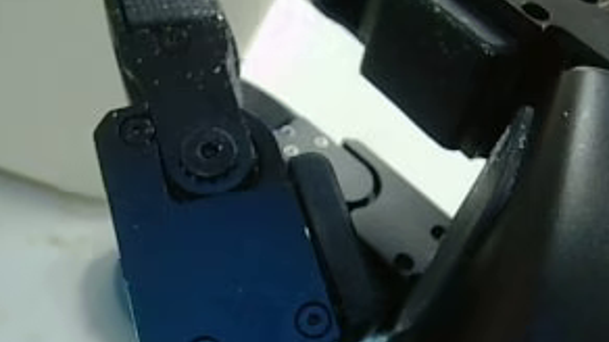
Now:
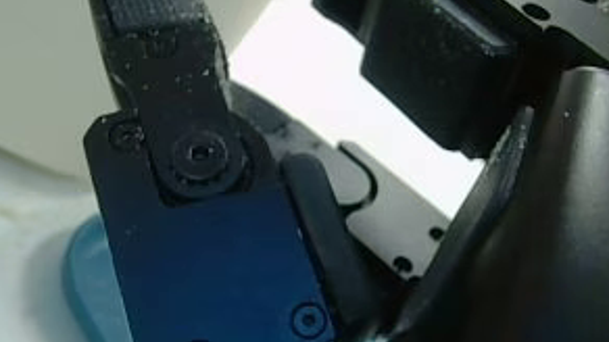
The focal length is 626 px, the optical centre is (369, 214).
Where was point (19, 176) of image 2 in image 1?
[58, 204]
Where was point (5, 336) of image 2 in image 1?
out of view
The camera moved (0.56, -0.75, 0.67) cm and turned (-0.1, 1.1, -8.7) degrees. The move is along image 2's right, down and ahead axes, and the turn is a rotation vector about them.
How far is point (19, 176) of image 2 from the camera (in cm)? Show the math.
Same point in image 1: (58, 204)
Lens distortion: small
With the camera's turn undone = (58, 204) rotated by (0.1, -1.1, 8.7) degrees = (48, 155)
Disparity in x = 48 − 19 = 29 px
Pixels from centre = 48 − 369 = -321 px
Depth = (focal length × move right − pixels from centre × move ahead) / disparity = (626 × 0.56 − (-321) × 0.67) / 29 = (350.56 − (-215.07)) / 29 = 565.63 / 29 = 19.5 cm
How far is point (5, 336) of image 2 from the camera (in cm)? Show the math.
Same point in image 1: out of view, so can't triangulate
Depth by eye ≈ 16.2 cm
